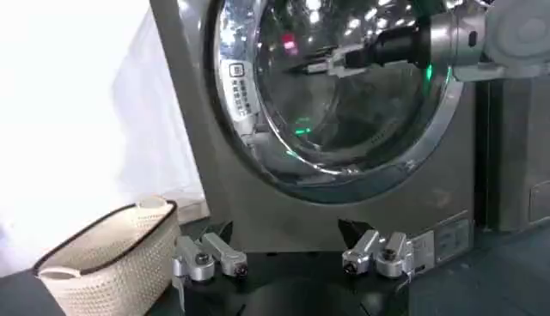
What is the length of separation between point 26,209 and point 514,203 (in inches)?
67.11

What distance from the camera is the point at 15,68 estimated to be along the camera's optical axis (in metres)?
1.021

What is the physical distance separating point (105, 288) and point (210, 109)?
1.756 feet

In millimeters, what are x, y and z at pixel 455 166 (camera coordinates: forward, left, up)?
(742, -474, -12)

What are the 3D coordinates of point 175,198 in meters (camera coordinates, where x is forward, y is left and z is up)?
(1.309, 0.462, -0.171)

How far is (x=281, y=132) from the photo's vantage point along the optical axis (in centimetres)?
55.8

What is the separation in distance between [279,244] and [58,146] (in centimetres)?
102.3

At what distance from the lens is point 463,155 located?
2.440ft

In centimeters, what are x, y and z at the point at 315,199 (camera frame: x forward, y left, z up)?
(62.6, -8.8, -8.4)

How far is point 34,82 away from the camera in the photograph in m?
1.051

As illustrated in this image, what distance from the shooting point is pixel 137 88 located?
1179 mm

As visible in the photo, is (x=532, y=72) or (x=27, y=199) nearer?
(x=532, y=72)

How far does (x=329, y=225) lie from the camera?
671 mm

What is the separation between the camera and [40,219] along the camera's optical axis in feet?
3.769

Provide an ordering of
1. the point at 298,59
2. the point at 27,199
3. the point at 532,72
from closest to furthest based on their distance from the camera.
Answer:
the point at 532,72 < the point at 298,59 < the point at 27,199

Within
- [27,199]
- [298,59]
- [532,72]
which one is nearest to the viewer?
[532,72]

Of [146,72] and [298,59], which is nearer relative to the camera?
[298,59]

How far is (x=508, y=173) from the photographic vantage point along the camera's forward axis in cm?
77.5

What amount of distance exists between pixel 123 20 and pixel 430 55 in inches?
45.95

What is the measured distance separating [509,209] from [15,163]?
169.0 centimetres

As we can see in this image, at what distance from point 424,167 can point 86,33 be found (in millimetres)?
1266

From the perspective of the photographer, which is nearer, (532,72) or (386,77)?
(532,72)

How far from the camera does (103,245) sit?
927 millimetres
